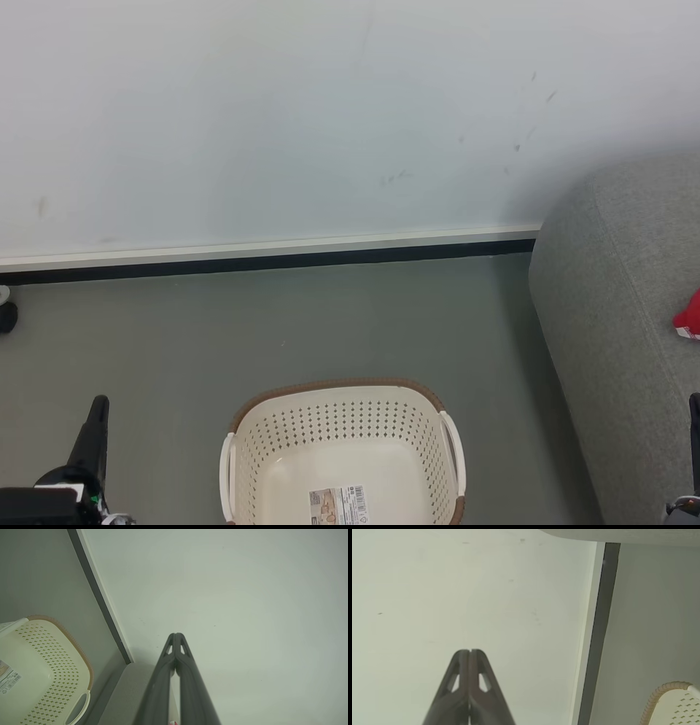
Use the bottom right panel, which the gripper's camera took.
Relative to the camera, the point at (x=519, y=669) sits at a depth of 767 mm.
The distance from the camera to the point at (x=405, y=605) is 606 mm.
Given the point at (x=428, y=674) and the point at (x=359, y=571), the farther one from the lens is the point at (x=428, y=674).
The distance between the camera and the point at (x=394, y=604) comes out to 597 mm.
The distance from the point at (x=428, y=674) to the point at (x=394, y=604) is 206 mm.
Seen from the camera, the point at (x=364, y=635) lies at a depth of 598 mm.
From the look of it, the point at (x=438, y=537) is 580 mm from the camera.
